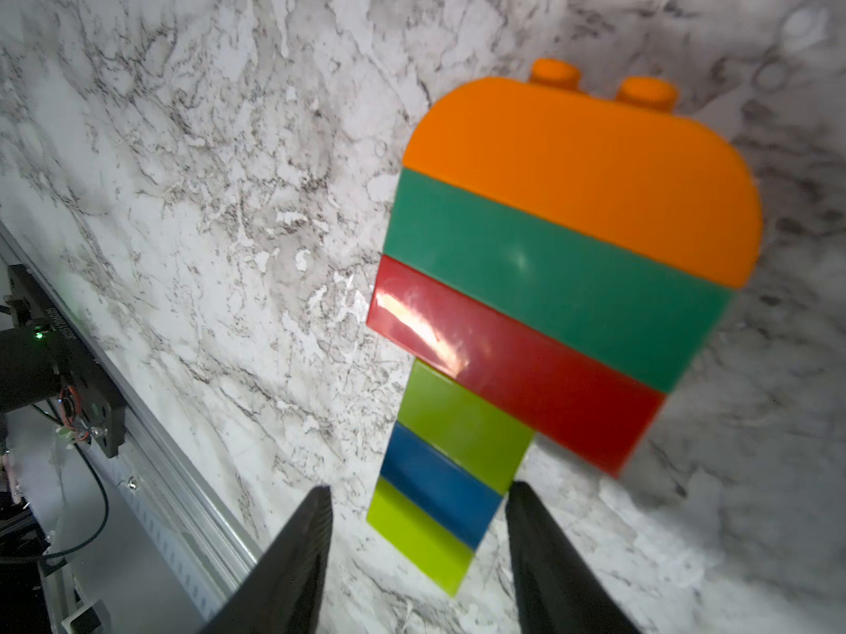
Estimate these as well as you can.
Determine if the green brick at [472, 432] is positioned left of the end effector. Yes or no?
No
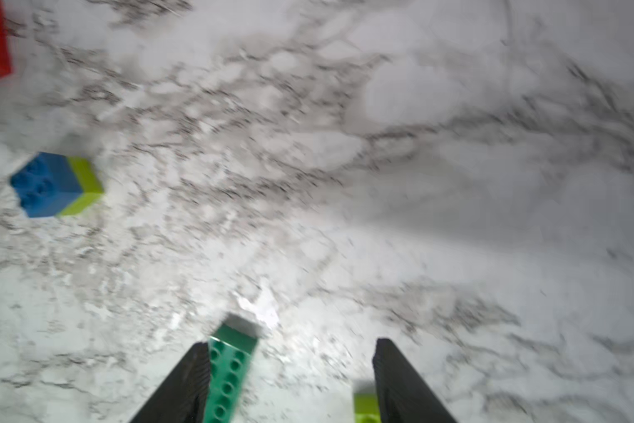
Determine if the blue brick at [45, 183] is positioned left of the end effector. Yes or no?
Yes
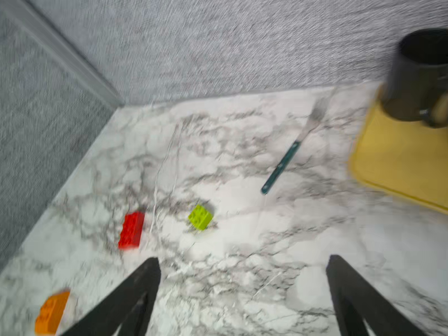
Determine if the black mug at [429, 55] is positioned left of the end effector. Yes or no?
No
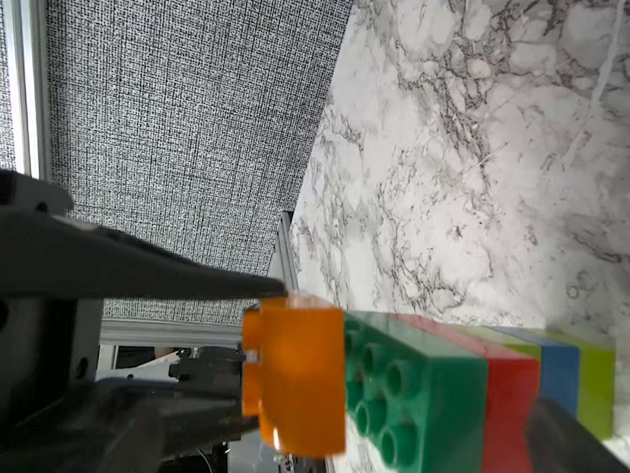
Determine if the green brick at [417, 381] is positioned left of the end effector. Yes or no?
No
